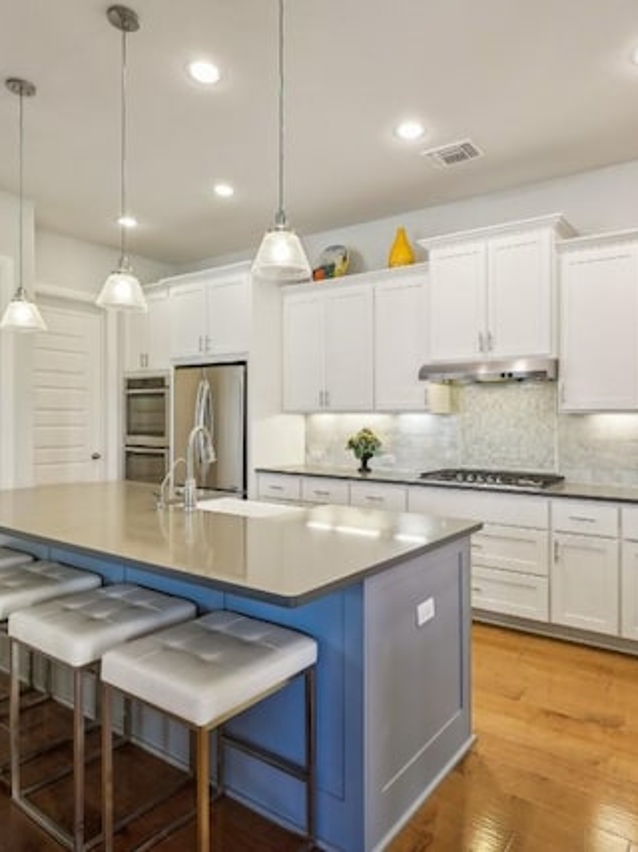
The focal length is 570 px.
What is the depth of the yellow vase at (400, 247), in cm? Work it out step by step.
Endpoints: (401, 226), (401, 267)
Real size ≈ 30.8 cm
Size in pixels = 267 − 226 = 41 px
Depth = focal length × real size / size in pixels = 570 × 30.8 / 41 = 428.2 cm
